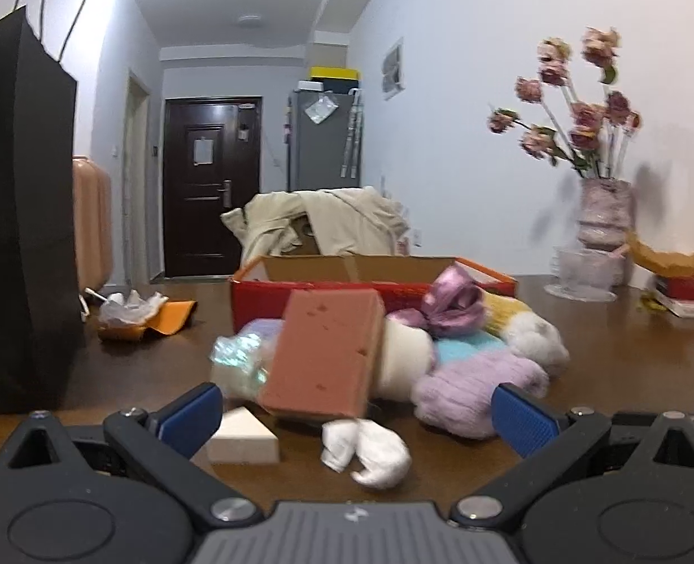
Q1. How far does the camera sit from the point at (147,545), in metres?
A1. It's roughly 0.046 m from the lens.

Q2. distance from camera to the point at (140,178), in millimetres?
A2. It's roughly 3819 mm from the lens.

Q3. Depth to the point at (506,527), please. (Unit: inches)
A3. The point at (506,527) sits about 2.2 in away.

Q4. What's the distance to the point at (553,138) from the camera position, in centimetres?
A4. 86.5 cm or so.

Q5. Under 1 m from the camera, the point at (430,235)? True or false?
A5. False.

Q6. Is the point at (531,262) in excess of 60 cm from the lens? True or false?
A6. True.

